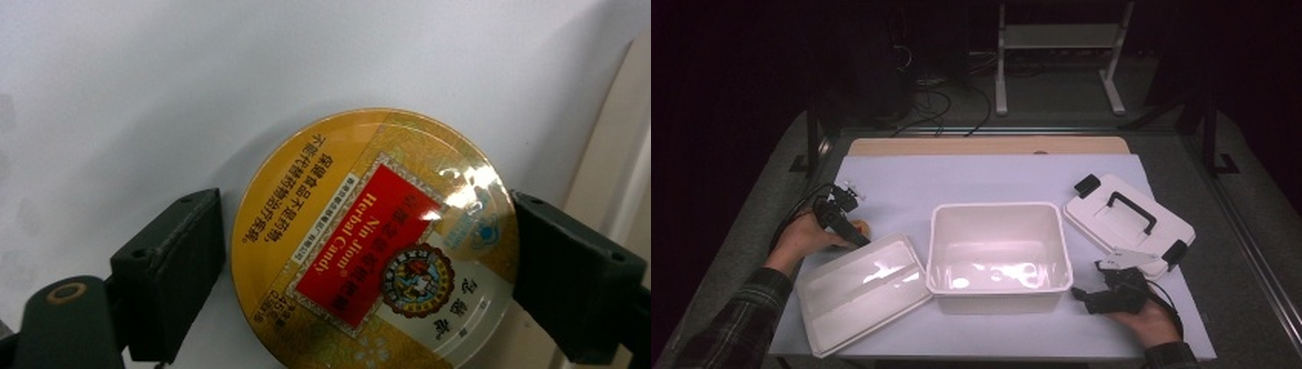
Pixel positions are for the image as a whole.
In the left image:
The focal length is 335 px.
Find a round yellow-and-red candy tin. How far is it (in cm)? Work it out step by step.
Location: (376, 246)
Opposite edges: (234, 238), (516, 238)
Span in pixels = 516 - 234 = 282 px
True span: about 6.7 cm
Depth = focal length * true span / span in pixels = 335 * 6.7 / 282 = 8.0 cm
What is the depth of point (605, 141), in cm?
11.0
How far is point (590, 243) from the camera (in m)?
0.068
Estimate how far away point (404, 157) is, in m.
0.077
